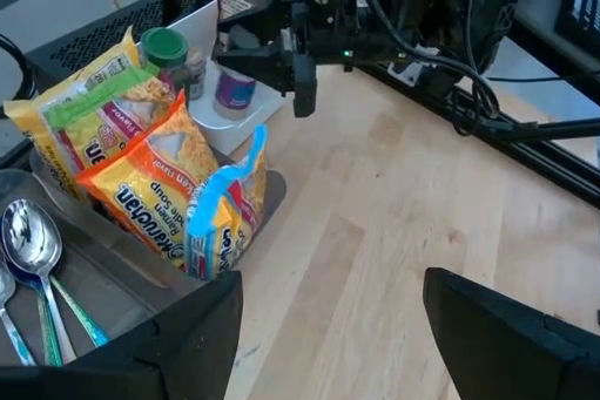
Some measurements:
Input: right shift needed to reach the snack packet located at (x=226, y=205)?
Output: no
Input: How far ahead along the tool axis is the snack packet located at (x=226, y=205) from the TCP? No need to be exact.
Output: about 8 in
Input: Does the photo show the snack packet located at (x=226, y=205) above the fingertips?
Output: yes
